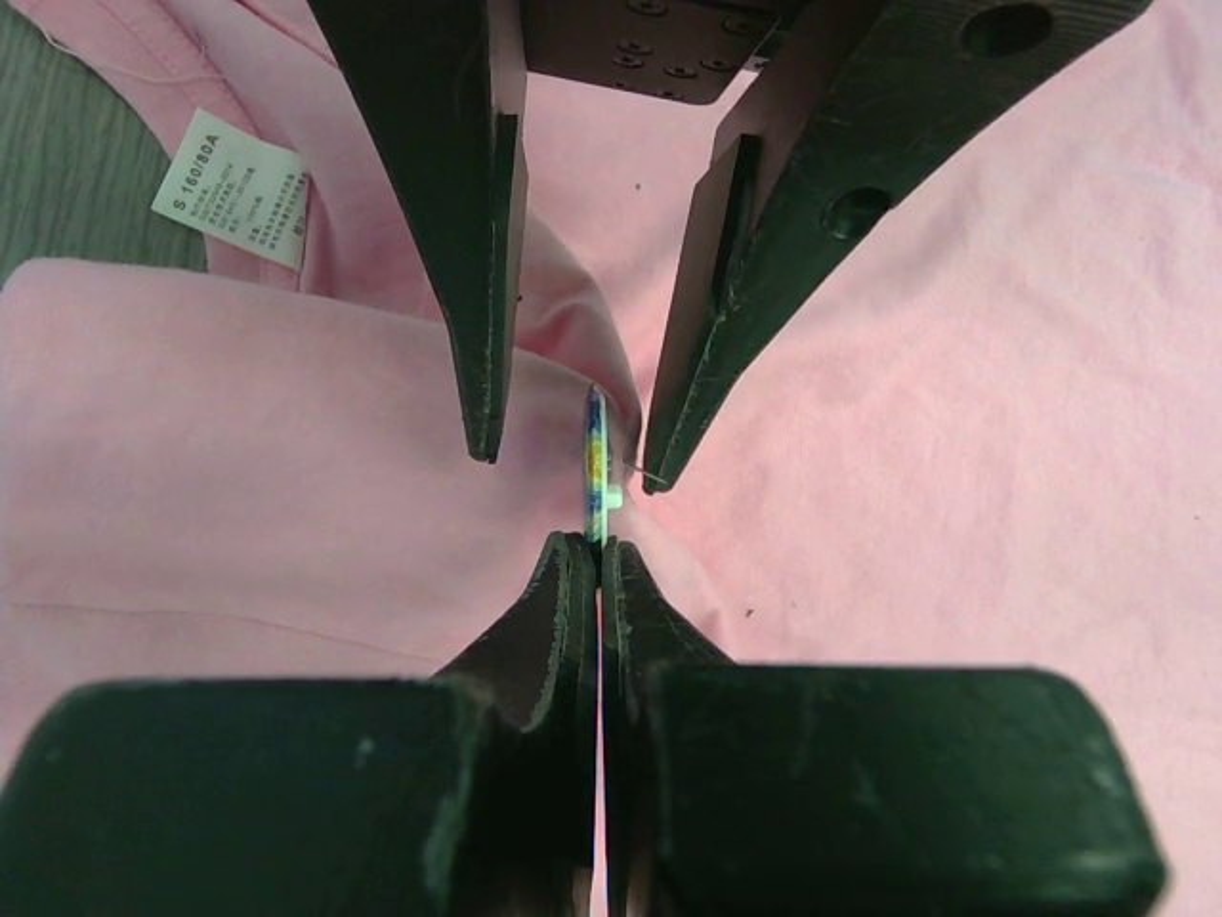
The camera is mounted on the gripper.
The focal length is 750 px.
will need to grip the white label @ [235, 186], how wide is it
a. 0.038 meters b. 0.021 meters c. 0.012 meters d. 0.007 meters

a

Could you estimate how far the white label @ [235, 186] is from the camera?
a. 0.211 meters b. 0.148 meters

a

